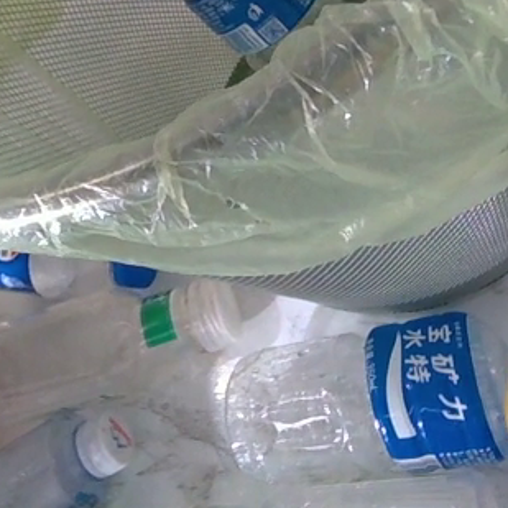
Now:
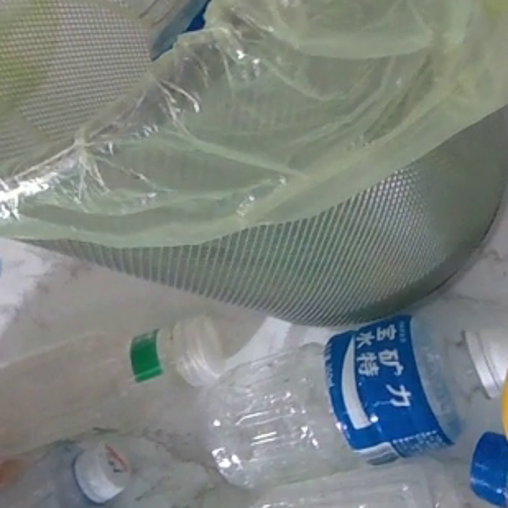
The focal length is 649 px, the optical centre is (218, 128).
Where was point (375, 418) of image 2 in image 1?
[420, 426]
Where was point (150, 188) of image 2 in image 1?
[249, 218]
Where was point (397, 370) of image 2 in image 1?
[451, 379]
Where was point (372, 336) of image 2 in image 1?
[422, 335]
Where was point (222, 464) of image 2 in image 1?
[242, 459]
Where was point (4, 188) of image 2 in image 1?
[40, 207]
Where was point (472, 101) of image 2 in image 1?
out of view
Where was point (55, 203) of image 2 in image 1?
[114, 234]
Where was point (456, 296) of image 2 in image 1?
out of view
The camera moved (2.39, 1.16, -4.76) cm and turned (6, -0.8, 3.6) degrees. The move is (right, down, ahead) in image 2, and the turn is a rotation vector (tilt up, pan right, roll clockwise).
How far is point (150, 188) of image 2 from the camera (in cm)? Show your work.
In image 1: (249, 218)
Lens distortion: small
With the camera's turn undone = (249, 218) rotated by (-6, 0.8, -3.6) degrees = (267, 286)
Disparity in x = 267 - 150 = 117 px
Pixels from centre = 267 - 218 = 49 px
Depth = (focal length * move right - pixels from centre * move ahead) / disparity = (649 * 2.39 - 49 * (-4.76)) / 117 = (1551.11 - (-233.24)) / 117 = 1784.35 / 117 = 15.3 cm
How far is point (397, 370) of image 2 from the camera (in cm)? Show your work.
In image 1: (451, 379)
Lens distortion: small
With the camera's turn undone = (451, 379) rotated by (-6, 0.8, -3.6) degrees = (491, 446)
Disparity in x = 491 - 397 = 94 px
Pixels from centre = 491 - 218 = 273 px
Depth = (focal length * move right - pixels from centre * move ahead) / disparity = (649 * 2.39 - 273 * (-4.76)) / 94 = (1551.11 - (-1299.48)) / 94 = 2850.59 / 94 = 30.3 cm
